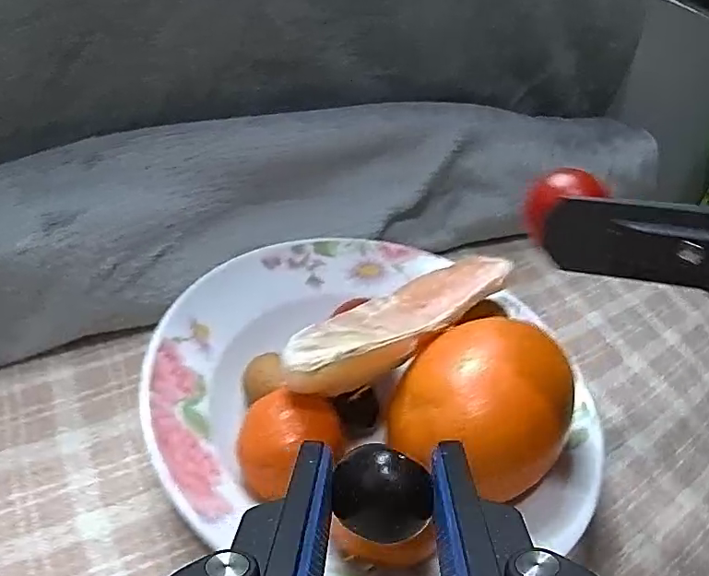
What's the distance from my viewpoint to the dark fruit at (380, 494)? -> 4.3 in
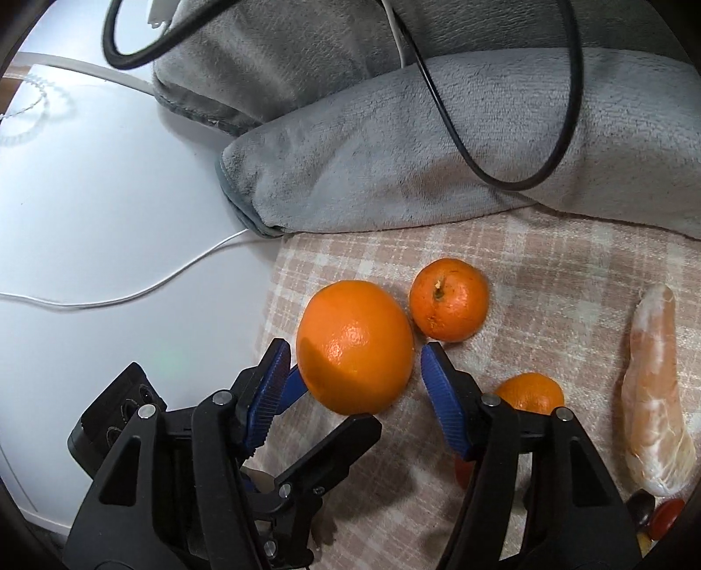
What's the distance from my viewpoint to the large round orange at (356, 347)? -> 4.5 in
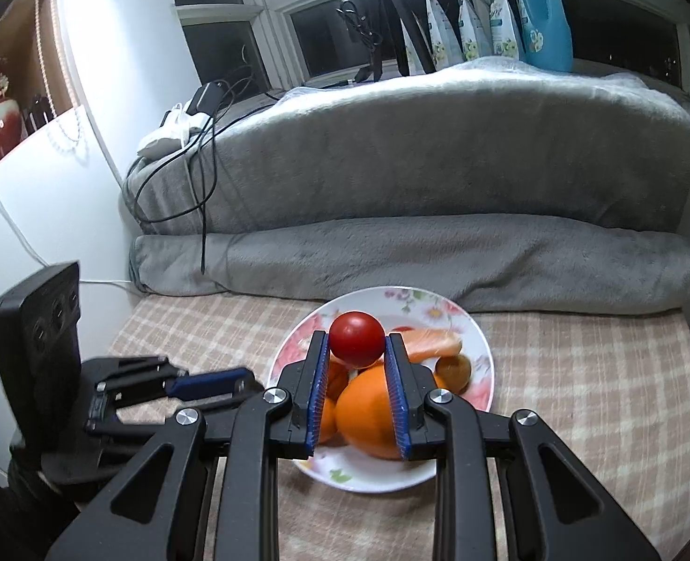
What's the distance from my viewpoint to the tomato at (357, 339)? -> 4.4 in
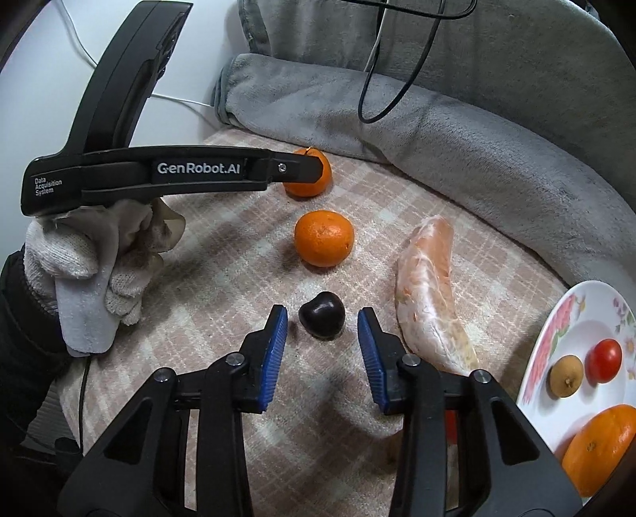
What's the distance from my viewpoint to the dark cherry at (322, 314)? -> 4.8 in
